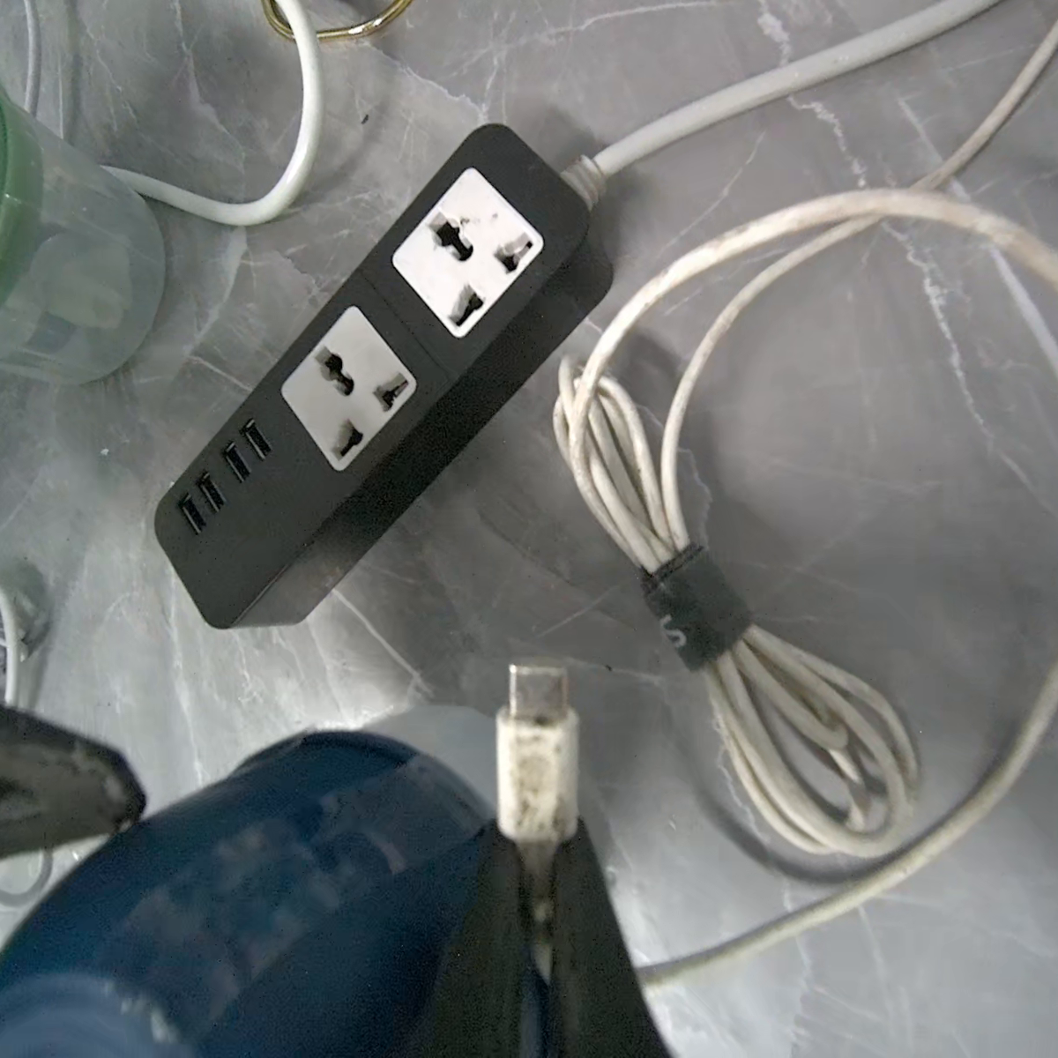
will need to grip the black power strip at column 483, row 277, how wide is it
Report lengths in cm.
5.7 cm.
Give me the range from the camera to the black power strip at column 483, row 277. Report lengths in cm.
16.4 cm.
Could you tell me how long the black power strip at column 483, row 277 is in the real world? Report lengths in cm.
15.8 cm.
